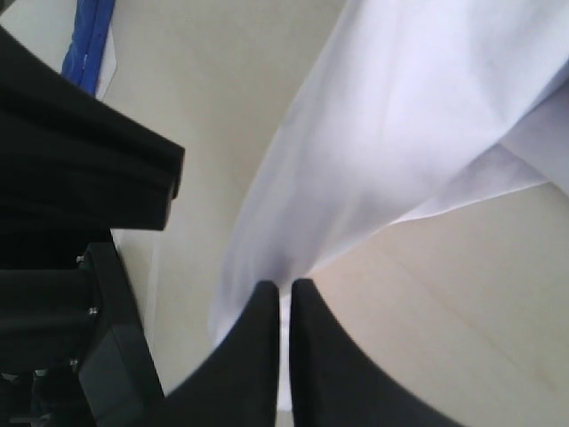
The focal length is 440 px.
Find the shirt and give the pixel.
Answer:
(418,124)

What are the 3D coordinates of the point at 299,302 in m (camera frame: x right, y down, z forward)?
(0.004, 0.025, 0.101)

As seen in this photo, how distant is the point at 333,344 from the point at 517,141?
0.115 m

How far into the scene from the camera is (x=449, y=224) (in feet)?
0.602

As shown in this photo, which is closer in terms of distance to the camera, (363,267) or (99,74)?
(363,267)

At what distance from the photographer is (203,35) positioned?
0.378 m

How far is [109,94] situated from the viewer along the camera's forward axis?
1.835ft

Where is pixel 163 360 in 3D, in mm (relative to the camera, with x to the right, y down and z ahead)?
(-101, 140, 372)

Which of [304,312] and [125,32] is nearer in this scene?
[304,312]

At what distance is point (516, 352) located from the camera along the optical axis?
0.520ft

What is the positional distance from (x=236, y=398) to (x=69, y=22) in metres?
0.786

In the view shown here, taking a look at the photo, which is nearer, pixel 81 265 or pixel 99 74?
pixel 81 265

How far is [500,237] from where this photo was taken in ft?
0.547

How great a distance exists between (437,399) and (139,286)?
32.0cm

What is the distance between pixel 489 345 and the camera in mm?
166

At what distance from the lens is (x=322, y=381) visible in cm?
7.2

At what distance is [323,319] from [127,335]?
0.352 meters

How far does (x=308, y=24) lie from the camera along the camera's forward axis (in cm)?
26.9
